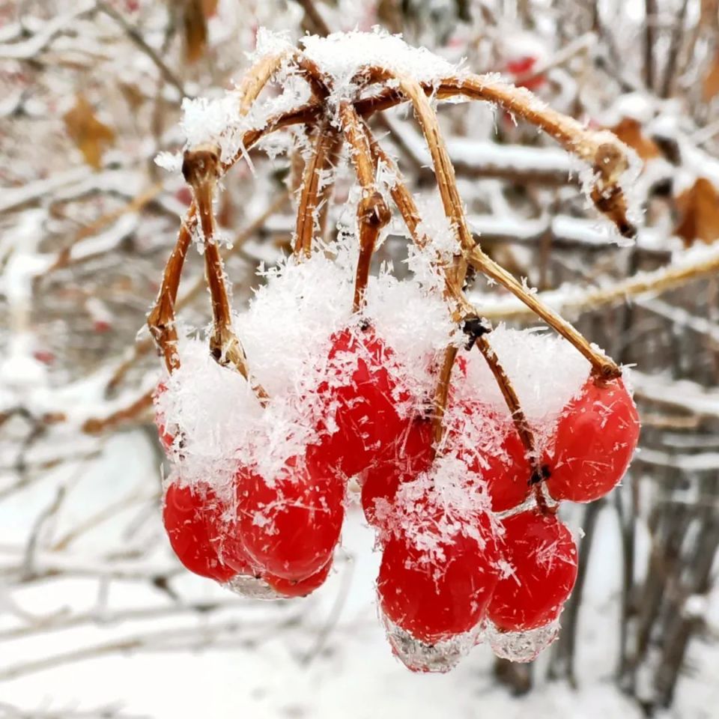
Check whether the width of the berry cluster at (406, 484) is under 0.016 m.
no

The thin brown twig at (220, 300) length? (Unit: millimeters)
20 mm

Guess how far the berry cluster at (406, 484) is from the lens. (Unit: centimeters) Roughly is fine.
9 cm

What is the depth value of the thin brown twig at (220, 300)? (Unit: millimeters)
81 mm

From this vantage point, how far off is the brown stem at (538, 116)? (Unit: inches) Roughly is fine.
3 in

